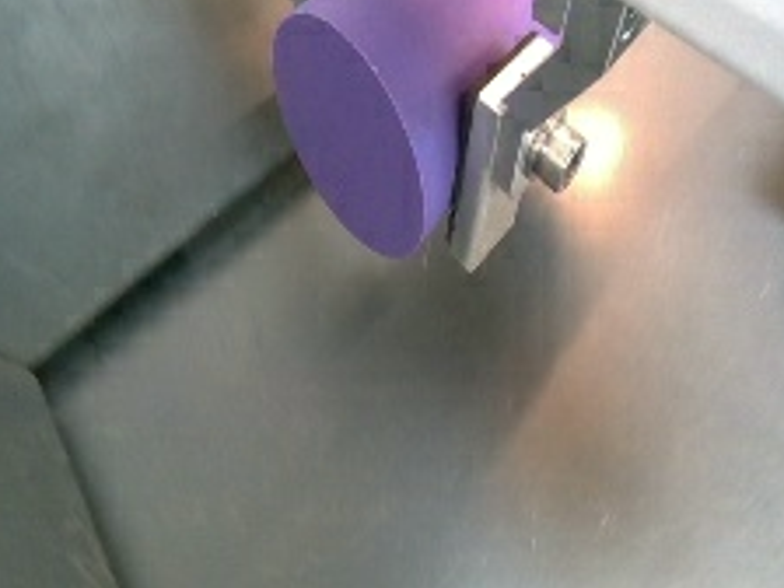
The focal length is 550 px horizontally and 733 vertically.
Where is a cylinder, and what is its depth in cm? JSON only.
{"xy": [376, 71], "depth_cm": 11.6}
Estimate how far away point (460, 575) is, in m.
0.134
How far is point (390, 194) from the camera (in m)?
0.132
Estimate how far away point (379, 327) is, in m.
0.169
